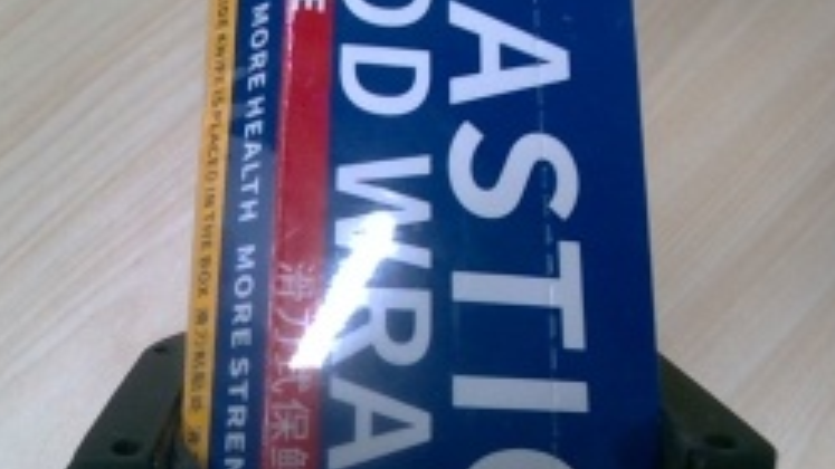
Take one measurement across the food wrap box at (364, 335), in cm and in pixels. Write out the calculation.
True span ≈ 5.0 cm
Endpoints: (189, 335), (652, 335)
Span in pixels = 652 - 189 = 463 px
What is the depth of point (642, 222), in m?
0.08
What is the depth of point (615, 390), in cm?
7.7
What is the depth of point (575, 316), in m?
0.08
